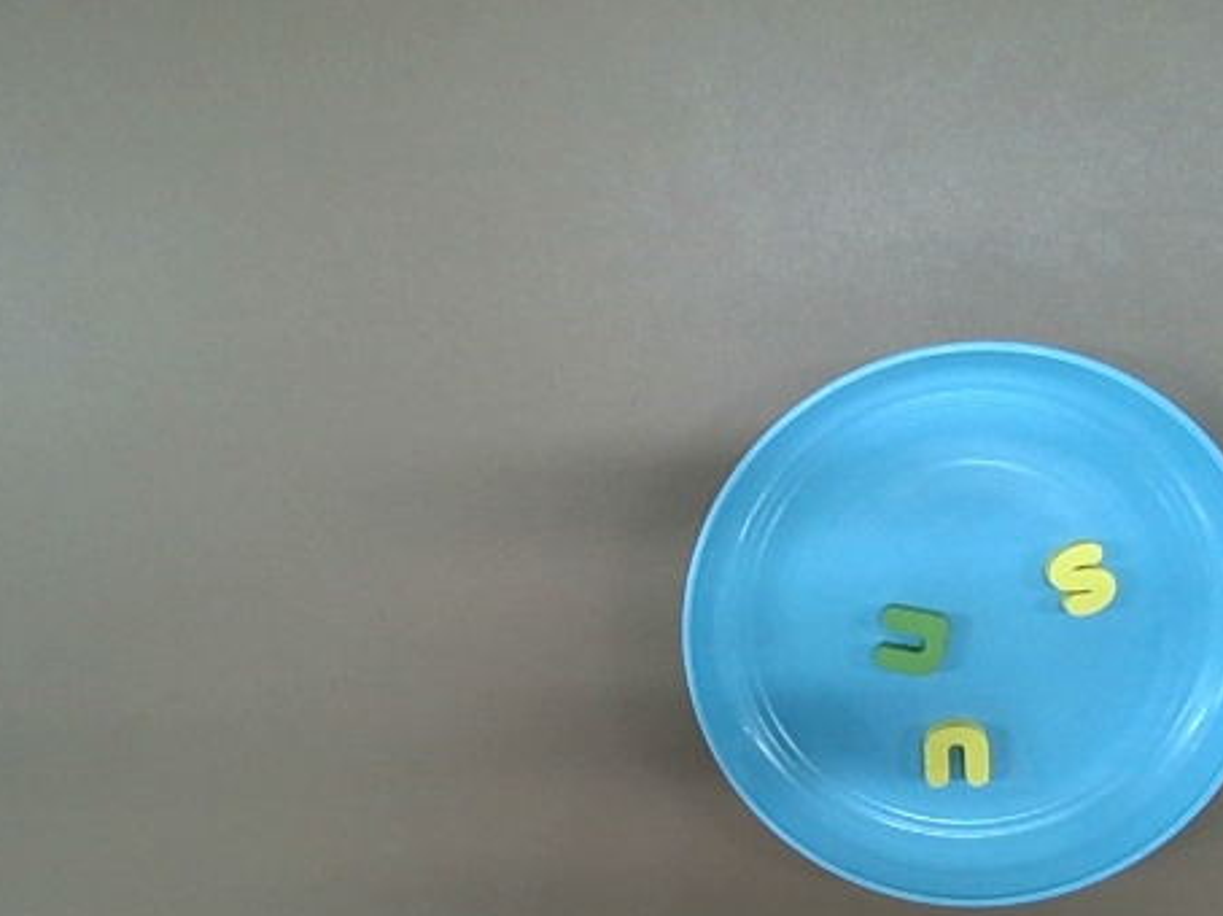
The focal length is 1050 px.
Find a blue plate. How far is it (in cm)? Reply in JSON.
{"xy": [981, 588], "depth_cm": 36.8}
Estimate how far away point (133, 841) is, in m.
0.433
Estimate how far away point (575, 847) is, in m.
0.413
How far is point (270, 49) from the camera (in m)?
0.351
